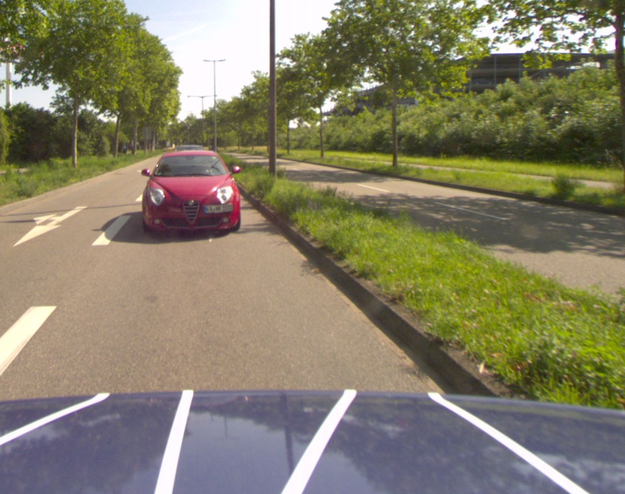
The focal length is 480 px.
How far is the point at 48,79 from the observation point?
2097 centimetres

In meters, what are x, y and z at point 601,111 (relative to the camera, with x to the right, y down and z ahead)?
(16.11, -8.22, 32.07)

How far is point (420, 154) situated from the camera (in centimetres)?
4651

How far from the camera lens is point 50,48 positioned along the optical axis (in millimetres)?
20052

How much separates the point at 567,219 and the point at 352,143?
56.4 meters

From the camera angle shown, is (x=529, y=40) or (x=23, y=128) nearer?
(x=529, y=40)

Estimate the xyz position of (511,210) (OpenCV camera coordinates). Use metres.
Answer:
(4.80, -1.07, 13.99)

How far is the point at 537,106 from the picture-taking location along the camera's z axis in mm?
38644

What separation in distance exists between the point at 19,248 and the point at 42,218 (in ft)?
11.9

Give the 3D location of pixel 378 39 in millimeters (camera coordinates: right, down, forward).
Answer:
(3648, -11714, 27447)

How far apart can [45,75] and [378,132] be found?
43.5 meters

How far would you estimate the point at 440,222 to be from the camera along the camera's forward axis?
37.7 ft

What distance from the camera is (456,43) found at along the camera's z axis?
2670 cm

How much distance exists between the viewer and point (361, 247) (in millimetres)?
6556

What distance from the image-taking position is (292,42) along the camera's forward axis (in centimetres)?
4206

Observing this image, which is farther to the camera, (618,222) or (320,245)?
(618,222)

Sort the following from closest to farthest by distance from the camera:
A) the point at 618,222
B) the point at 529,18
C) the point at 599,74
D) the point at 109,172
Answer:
the point at 618,222 → the point at 529,18 → the point at 109,172 → the point at 599,74

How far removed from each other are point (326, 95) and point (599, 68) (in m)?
20.2

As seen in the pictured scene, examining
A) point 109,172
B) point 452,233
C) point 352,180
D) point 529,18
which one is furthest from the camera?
point 109,172

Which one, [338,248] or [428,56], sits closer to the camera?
[338,248]

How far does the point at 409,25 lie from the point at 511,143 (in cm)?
1220

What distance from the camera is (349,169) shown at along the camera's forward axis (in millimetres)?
30429

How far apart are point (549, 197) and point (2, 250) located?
1403 cm
